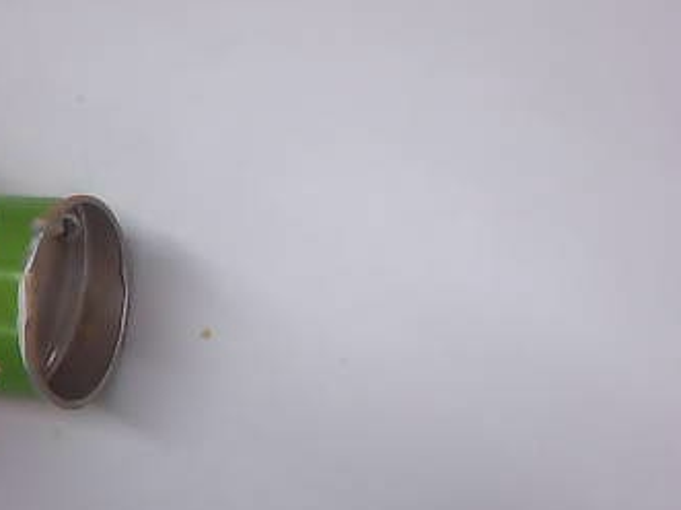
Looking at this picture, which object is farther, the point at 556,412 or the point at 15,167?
the point at 15,167

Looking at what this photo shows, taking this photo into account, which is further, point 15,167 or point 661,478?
point 15,167

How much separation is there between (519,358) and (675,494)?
0.206 feet

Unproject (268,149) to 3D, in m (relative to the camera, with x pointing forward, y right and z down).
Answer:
(0.348, -0.027, -0.040)

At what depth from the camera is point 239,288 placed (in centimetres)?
33.7

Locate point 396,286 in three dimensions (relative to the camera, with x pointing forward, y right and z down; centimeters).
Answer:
(32.7, 1.9, 1.1)

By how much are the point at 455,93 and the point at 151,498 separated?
0.180 metres

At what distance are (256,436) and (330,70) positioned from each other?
0.138m

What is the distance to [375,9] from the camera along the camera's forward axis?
354mm

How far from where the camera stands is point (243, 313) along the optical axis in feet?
1.095

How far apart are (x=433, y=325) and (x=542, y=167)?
6.7 cm

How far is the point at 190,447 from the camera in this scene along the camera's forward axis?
12.79 inches

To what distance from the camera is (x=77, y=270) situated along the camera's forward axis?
1.008 feet

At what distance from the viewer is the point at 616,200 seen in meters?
0.321

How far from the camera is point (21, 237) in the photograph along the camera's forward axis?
0.922ft

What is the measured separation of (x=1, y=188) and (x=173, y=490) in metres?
0.137

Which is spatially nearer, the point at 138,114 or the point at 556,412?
the point at 556,412

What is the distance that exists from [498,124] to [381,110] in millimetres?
43

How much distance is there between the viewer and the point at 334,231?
336 millimetres

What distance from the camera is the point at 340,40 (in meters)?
0.353

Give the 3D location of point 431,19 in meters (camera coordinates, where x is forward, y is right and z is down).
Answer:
(0.349, 0.034, -0.088)
